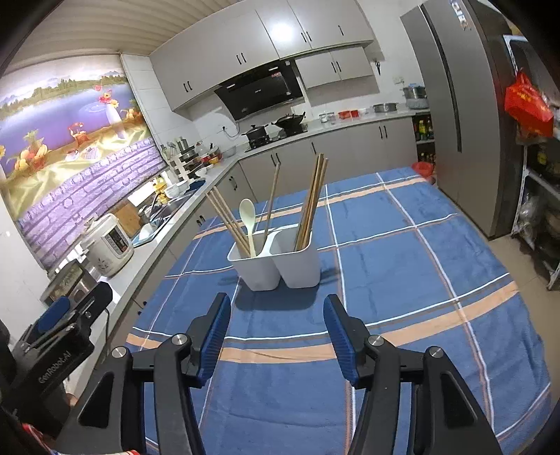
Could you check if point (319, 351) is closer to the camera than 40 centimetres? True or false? true
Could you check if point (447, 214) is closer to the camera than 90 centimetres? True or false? true
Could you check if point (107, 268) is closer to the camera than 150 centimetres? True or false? true
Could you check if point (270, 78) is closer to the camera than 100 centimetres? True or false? false
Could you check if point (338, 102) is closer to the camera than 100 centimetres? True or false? false
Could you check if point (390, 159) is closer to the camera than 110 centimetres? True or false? false
